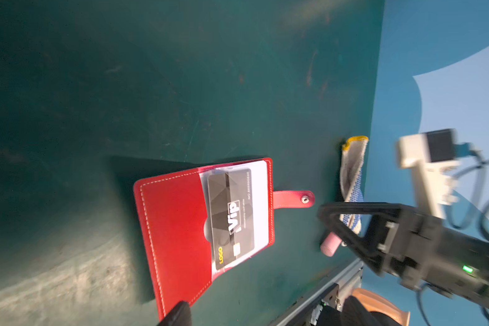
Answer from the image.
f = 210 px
One statement says the pink cylinder at (331,245) is right of the image centre; another says it is left. Which should be accepted, the second or the first? the first
If the camera moved only as far as the dotted knit glove at (353,175) is away, would it still fall short of the glossy dark credit card at (231,218)? no
If a line-scan sensor read this frame column by column starting from the right edge, which would it capture first, the glossy dark credit card at (231,218) or the pink cylinder at (331,245)? the pink cylinder
If a robot told to pick up whichever of the glossy dark credit card at (231,218) or the dotted knit glove at (353,175) is on the right grabbed the wrong one, which did it grab? the glossy dark credit card
Judging sizes from this photo as if everything were the same distance away, would you overestimate or underestimate the size of the pink cylinder at (331,245) relative to the glossy dark credit card at (231,218)? underestimate
